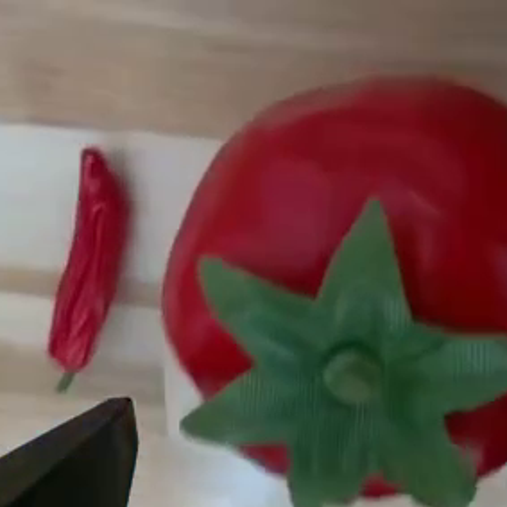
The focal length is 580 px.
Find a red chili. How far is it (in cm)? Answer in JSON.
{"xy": [85, 264], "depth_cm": 13.5}
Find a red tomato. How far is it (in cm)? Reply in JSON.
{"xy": [382, 294], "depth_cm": 7.1}
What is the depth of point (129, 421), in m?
0.101
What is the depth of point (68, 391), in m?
0.169
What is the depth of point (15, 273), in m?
0.147
